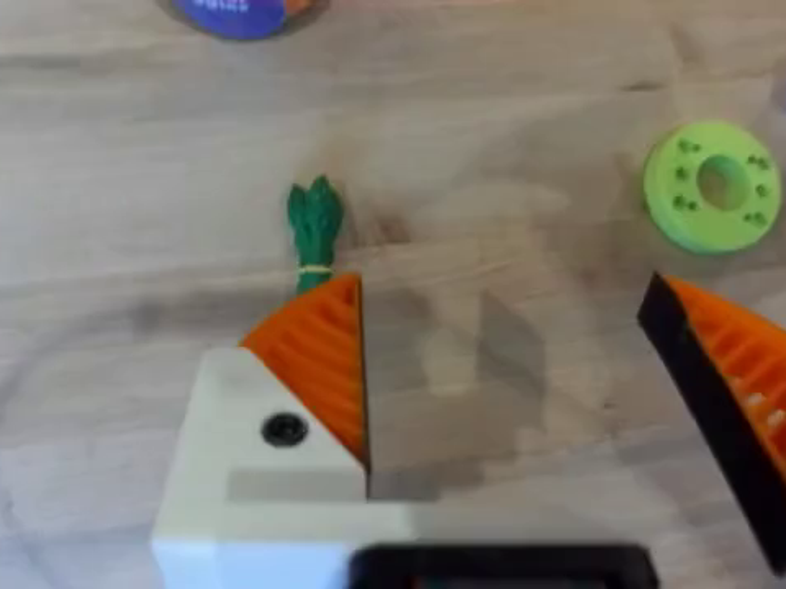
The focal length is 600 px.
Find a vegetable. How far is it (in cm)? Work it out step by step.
Pixel: (315, 221)
Endpoints: (291, 236), (341, 229)
Size in the image = √((341 − 291)² + (236 − 229)²) = 50 px
Real size ≈ 3.1 cm
Depth = focal length × real size ÷ size in the image = 600 × 3.1 ÷ 50 = 37.2 cm
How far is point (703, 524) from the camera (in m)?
0.38
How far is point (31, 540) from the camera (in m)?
0.32
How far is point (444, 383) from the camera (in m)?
0.37
